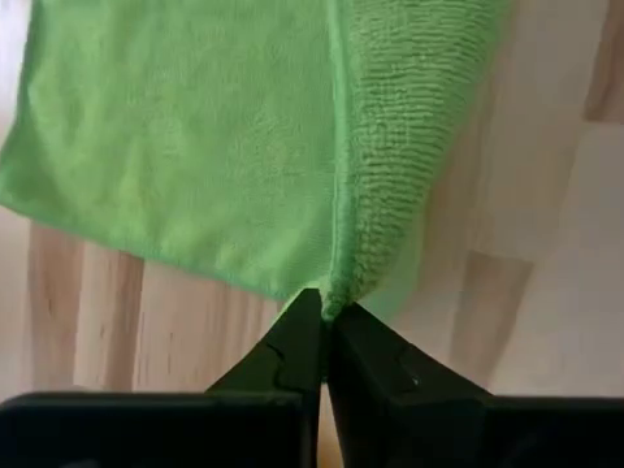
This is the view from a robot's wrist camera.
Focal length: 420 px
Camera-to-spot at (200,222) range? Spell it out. Nine inches
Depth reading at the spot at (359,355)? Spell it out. Three inches
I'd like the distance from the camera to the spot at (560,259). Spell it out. Eight inches
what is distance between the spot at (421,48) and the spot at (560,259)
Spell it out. Six inches
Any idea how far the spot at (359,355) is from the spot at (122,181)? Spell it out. Eight inches
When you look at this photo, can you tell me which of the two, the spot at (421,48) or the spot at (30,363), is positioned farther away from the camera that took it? The spot at (30,363)
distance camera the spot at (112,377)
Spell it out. Ten inches
